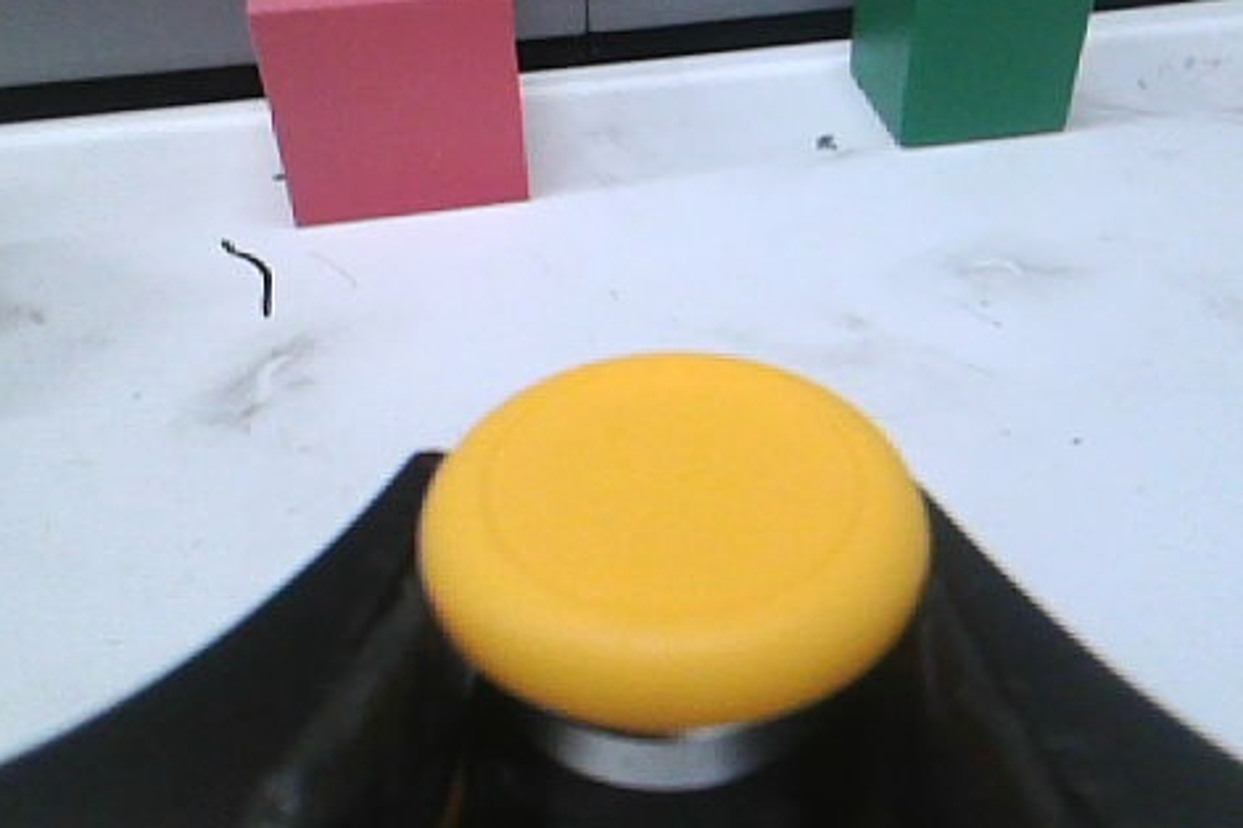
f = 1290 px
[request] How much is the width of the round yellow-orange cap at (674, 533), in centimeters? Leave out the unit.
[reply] 3.7
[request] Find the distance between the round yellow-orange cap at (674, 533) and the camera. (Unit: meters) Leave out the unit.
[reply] 0.093
